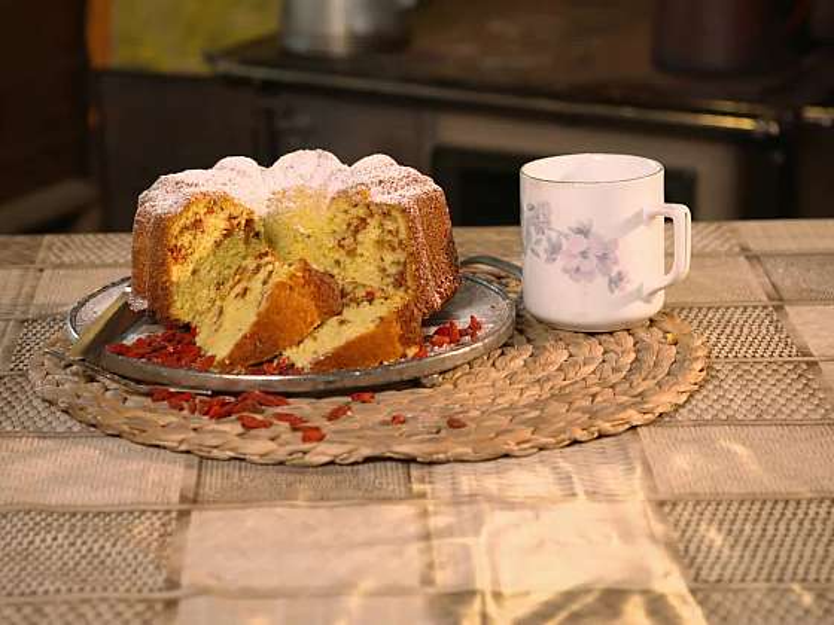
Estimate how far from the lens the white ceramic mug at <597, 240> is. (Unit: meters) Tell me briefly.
1.209 m or so.

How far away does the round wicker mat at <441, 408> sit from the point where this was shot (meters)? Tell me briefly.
1.126 m or so.

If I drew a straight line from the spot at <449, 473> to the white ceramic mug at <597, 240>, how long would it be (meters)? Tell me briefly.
Straight line: 0.207 m.

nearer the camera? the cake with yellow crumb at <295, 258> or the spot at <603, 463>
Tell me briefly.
The spot at <603, 463>, I think.

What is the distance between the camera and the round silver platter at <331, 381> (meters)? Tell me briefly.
Approximately 1.133 m.

